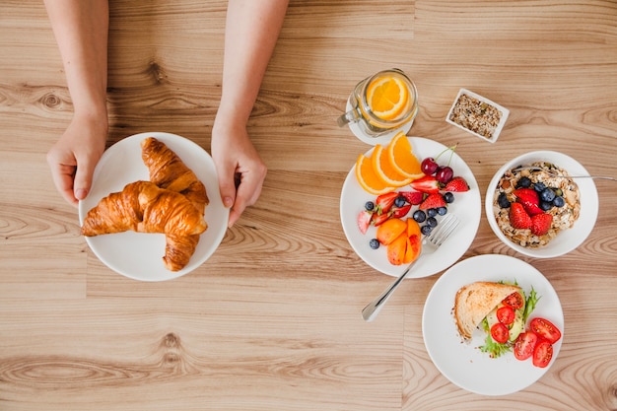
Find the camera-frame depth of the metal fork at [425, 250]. Around 43.1 inches.
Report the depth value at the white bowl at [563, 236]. Maybe 43.2 inches.
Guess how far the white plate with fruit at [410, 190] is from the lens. Roughly 43.5 inches from the viewpoint.
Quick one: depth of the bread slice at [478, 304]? It's 42.9 inches away.
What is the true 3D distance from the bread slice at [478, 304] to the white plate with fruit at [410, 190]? About 7.5 inches, straight-line.
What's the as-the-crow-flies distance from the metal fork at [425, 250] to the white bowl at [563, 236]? Roughly 7.9 inches.
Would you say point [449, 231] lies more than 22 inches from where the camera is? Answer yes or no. yes
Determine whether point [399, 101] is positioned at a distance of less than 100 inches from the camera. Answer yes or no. yes
